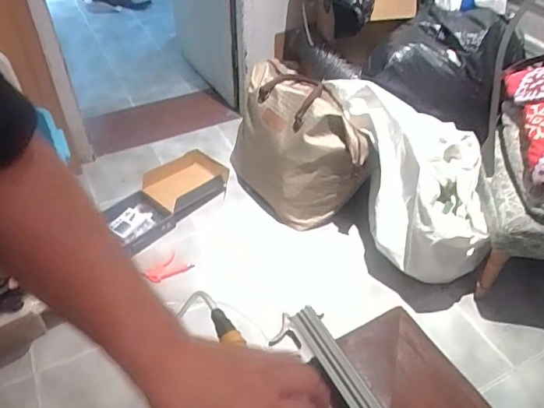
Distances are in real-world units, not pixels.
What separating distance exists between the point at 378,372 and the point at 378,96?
1061 millimetres

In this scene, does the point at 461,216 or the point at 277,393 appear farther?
the point at 461,216

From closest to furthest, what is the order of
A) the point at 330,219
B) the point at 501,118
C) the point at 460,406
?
the point at 460,406 → the point at 501,118 → the point at 330,219

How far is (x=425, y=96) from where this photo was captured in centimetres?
149.3

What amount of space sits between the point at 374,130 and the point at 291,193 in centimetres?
37.7

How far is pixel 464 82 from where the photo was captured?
4.728 feet

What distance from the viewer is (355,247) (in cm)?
159.8

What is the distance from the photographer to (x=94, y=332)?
0.349 meters

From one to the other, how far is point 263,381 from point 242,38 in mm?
1789

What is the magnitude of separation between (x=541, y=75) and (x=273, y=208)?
0.923m

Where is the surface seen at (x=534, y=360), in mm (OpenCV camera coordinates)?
(743, 442, 1337)

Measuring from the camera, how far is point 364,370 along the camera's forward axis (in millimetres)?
528

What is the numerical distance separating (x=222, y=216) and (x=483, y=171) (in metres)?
0.905

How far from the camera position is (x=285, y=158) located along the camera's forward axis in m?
1.615

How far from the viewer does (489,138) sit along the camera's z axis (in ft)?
4.861

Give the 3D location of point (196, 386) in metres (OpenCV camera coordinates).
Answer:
(-0.056, 0.134, 0.347)

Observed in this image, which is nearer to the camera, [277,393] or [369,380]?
[277,393]

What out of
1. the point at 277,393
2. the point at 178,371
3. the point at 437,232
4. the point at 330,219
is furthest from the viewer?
the point at 330,219

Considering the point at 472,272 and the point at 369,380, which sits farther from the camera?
the point at 472,272

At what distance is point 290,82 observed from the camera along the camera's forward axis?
1639 millimetres

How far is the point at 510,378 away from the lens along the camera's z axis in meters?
1.315

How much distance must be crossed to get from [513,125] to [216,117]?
4.266 feet

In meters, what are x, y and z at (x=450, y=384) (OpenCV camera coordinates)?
(0.192, 0.195, 0.510)
